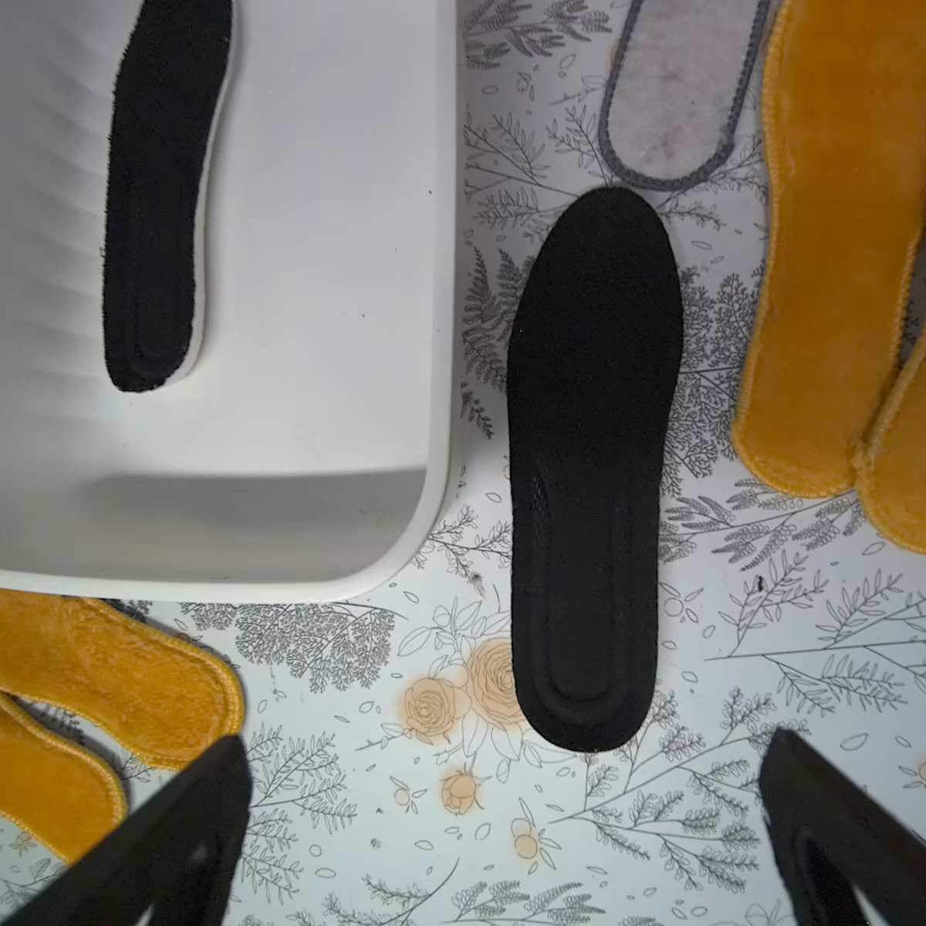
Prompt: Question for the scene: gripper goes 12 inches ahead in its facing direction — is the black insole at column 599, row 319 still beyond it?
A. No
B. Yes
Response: A.

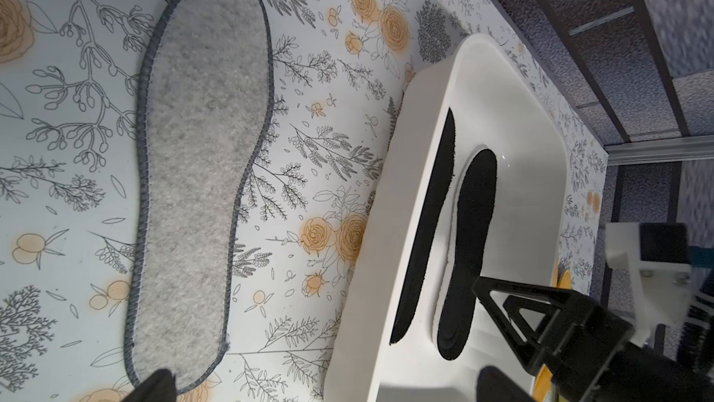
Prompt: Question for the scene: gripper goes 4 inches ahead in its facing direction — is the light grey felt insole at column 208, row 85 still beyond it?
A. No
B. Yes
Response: B.

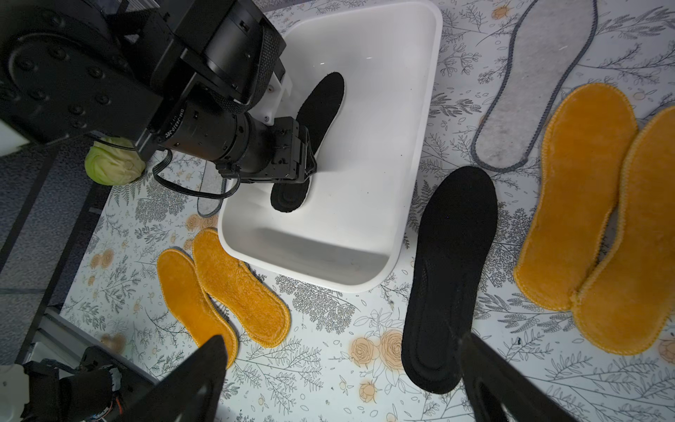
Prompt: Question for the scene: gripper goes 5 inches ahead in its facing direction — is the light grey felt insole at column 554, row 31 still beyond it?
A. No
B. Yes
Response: B.

